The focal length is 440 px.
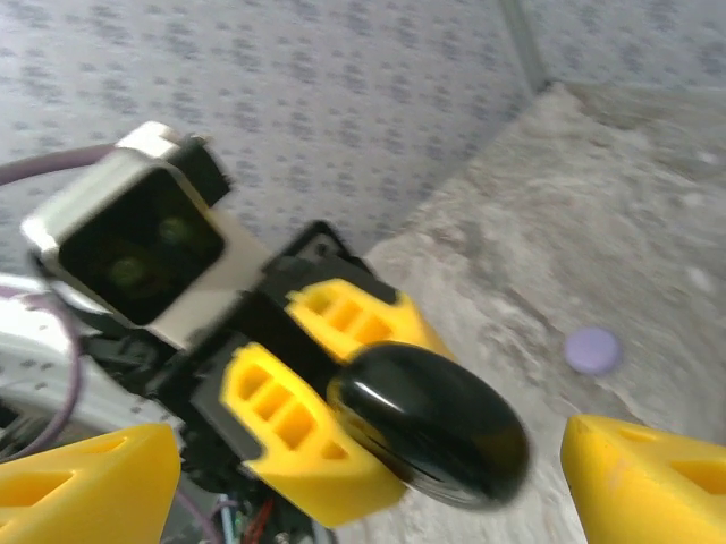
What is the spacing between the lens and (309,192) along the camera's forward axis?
30.24 inches

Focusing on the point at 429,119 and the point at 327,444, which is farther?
the point at 429,119

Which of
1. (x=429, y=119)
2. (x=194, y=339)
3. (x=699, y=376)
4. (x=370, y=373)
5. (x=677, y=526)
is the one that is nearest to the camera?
(x=677, y=526)

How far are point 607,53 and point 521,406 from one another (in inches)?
22.86

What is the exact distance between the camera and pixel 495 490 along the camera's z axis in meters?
0.088

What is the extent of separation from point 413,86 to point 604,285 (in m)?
0.475

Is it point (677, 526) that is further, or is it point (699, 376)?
point (699, 376)

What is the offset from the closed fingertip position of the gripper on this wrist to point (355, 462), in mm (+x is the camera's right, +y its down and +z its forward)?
(-3, 10, 12)

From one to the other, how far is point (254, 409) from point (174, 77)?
63.3 cm

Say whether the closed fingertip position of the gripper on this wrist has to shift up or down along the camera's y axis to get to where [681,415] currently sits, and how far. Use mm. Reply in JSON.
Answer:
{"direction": "down", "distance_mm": 84}

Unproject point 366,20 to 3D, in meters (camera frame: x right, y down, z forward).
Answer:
(0.004, -0.396, 0.692)

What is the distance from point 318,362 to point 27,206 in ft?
2.024

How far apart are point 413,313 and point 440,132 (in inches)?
29.82

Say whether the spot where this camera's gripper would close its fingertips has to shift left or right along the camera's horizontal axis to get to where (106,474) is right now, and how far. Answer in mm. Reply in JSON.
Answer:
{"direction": "left", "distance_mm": 43}

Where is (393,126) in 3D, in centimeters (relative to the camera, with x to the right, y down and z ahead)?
(5.0, -25.8, 78.2)

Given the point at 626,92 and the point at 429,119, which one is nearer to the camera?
the point at 626,92

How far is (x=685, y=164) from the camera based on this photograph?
52.3 cm

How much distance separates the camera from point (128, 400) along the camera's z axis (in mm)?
432

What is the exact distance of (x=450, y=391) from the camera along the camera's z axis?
8.7 centimetres

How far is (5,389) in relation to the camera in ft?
1.311

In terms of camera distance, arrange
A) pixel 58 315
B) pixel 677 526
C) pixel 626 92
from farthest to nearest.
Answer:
pixel 626 92
pixel 58 315
pixel 677 526

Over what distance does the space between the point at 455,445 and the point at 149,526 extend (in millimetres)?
60

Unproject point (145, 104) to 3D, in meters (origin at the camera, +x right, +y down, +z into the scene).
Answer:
(-0.309, -0.237, 0.620)

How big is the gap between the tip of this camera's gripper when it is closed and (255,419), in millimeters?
43

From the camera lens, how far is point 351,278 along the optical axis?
14.8 cm

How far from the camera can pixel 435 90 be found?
30.91 inches

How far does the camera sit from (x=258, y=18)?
632 mm
